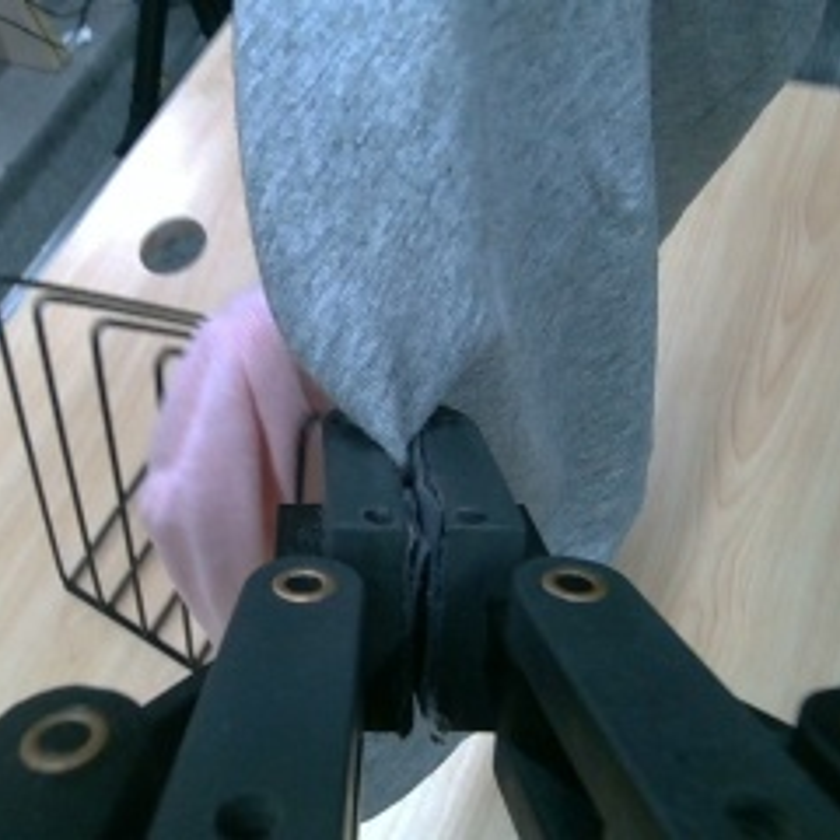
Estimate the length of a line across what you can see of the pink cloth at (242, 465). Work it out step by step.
Real size ≈ 5.0 cm
Edges: (155, 435), (290, 482)
Size in pixels = sqrt((290 - 155)^2 + (482 - 435)^2) = 143 px
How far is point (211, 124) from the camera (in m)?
0.581
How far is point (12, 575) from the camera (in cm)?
44.9
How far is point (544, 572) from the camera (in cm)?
7.2
